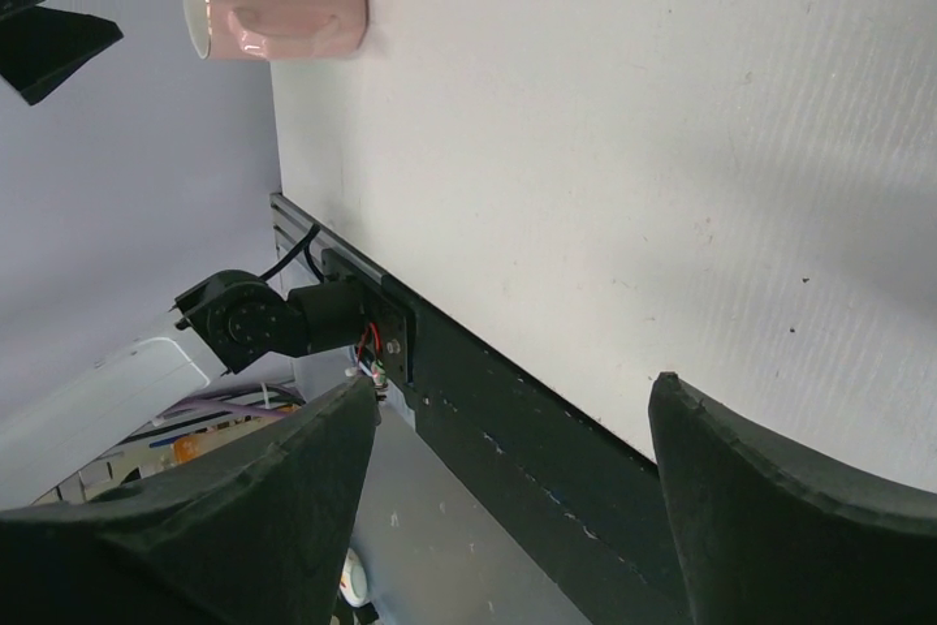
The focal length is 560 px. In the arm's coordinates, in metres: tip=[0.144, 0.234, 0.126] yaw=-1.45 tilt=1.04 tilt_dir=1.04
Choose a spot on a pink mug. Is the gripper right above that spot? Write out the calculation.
Pink mug: at (240, 29)
Spot straight below the gripper: (756, 305)
Gap right in the picture ~ -0.317 m
Gap up in the picture ~ 0.124 m
Picture right, in the arm's axes = (cos(yaw), sin(yaw)) = (cos(-1.45), sin(-1.45)) = (0.121, -0.993)
Picture up, in the arm's axes = (-sin(yaw), cos(yaw)) = (0.993, 0.121)
Move = gap right * picture right + gap up * picture up = -0.317 * (0.121, -0.993) + 0.124 * (0.993, 0.121) = (0.085, 0.330) m
Goal = tip + move = (0.144, 0.234) + (0.085, 0.330) = (0.229, 0.564) m
Distance to move = sqrt(0.085**2 + 0.330**2) = 0.341 m
Lined up (within 0.02 m)? 0.341 >= 0.02, so no
